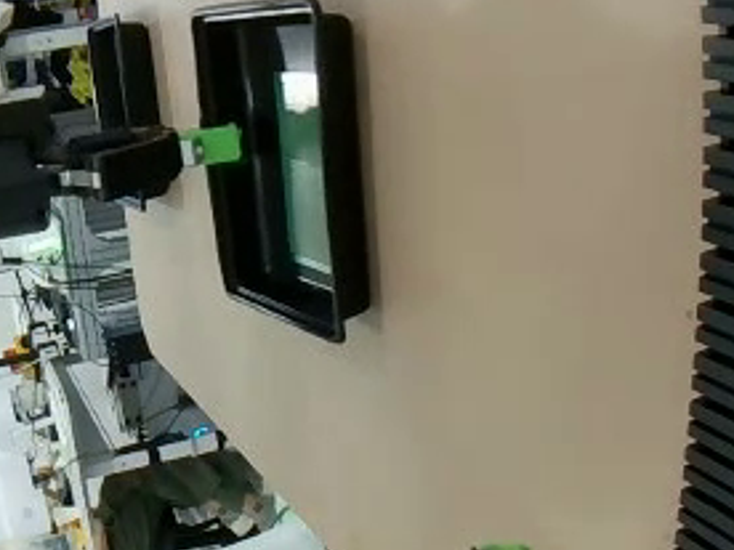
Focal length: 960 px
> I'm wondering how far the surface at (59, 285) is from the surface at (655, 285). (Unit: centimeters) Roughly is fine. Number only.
245
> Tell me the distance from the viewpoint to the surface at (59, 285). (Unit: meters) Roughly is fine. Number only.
2.58
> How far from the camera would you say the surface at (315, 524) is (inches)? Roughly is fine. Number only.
27
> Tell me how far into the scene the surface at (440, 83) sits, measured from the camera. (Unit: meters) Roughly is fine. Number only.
0.44
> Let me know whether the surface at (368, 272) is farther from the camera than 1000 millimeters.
no
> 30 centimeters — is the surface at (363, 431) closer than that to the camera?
no
